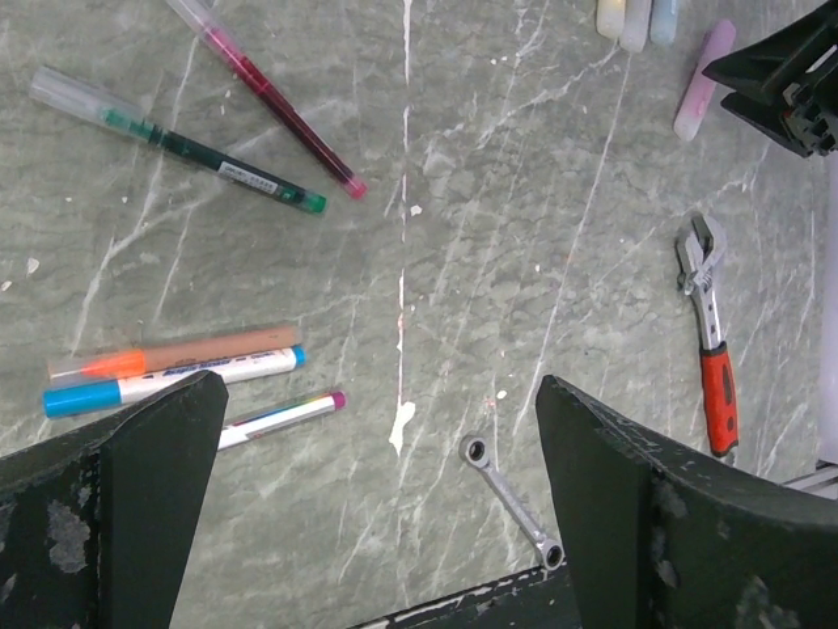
If the camera were centred on the green pen at (73, 97) and should pan to centre the red pen at (308, 136), which pan direction would be an error, left or right?
left
If the gripper is at the image centre, which way, right or left, must it move in the image to get away from the green pen at (73, 97)?
right
